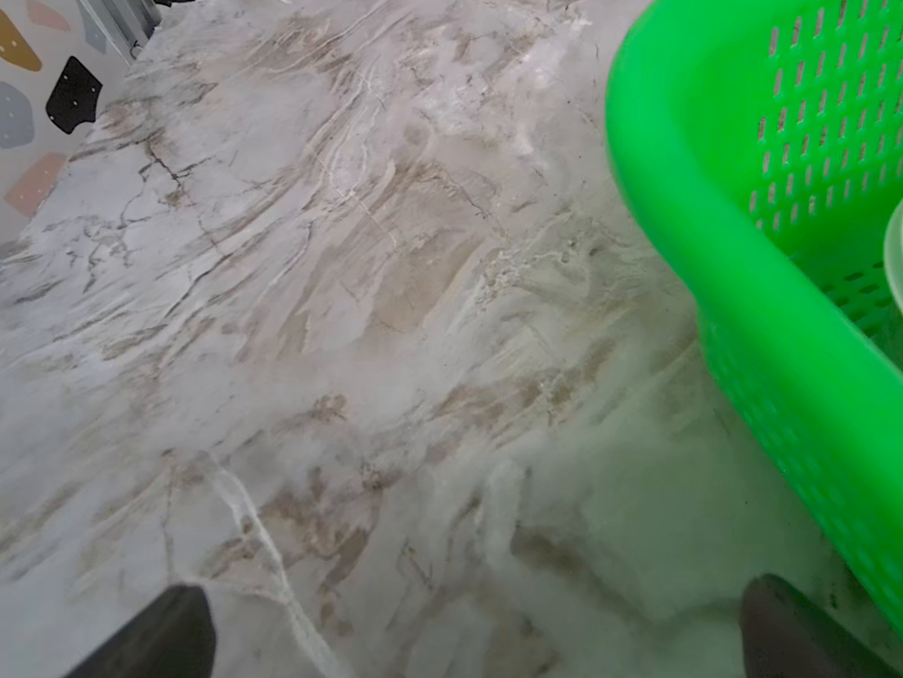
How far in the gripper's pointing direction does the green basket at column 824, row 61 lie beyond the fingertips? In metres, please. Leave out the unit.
0.101

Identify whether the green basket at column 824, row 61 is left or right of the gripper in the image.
right

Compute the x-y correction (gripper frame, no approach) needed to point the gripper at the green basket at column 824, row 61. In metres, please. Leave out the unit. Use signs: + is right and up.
(0.097, 0.073)

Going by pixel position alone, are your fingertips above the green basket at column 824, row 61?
no

